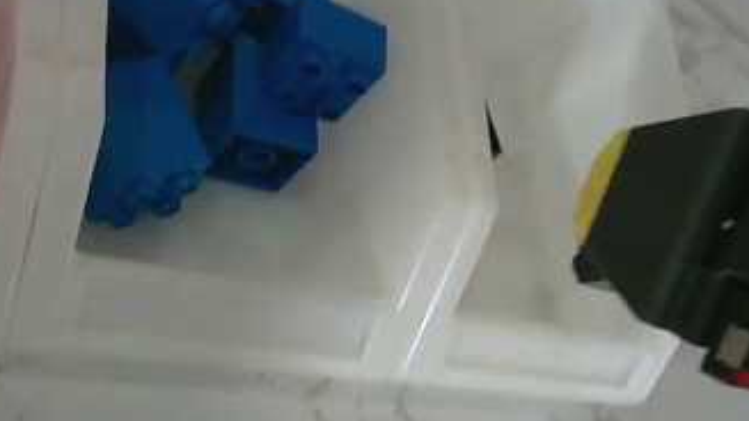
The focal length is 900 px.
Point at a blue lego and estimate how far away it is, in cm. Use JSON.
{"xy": [154, 159], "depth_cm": 26.9}
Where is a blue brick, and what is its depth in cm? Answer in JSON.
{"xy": [321, 51], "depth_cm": 27.9}
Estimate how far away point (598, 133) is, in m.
0.38
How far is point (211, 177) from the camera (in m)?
0.32
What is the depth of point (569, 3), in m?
0.38
